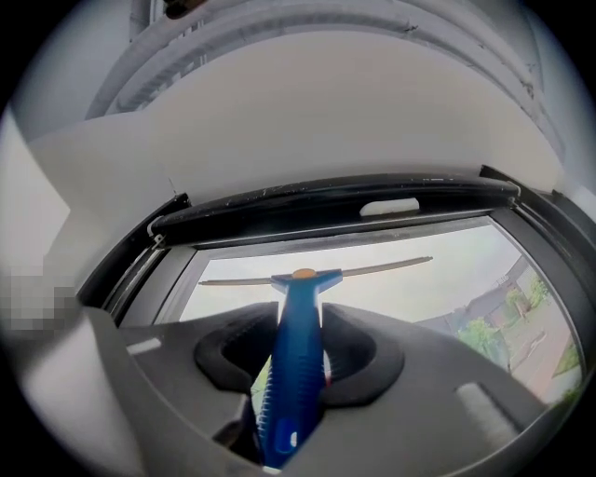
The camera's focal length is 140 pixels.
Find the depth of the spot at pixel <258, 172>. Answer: ~27.9 cm
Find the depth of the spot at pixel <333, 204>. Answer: ~15.8 cm
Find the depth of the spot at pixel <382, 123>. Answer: ~20.5 cm
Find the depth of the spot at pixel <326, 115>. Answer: ~20.7 cm
